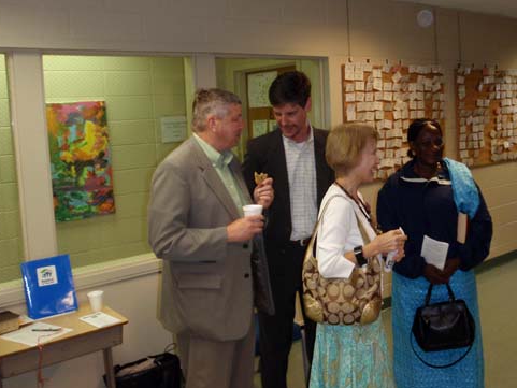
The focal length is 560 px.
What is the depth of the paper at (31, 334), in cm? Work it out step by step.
Endpoints: (0, 337), (71, 330)
True span ≈ 35.8 cm
Apparent span = √((71 - 0)² + (337 - 330)²) = 71 px
Depth = focal length · true span / apparent span = 560 · 35.8 / 71 = 282.4 cm
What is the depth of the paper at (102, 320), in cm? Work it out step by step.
Endpoints: (79, 317), (121, 322)
True span ≈ 21.6 cm
Apparent span = √((121 - 79)² + (322 - 317)²) = 42 px
Depth = focal length · true span / apparent span = 560 · 21.6 / 42 = 288.0 cm
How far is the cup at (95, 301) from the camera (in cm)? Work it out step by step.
Endpoints: (95, 290), (95, 312)
True span ≈ 12.1 cm
Apparent span = 312 - 290 = 22 px
Depth = focal length · true span / apparent span = 560 · 12.1 / 22 = 308.0 cm
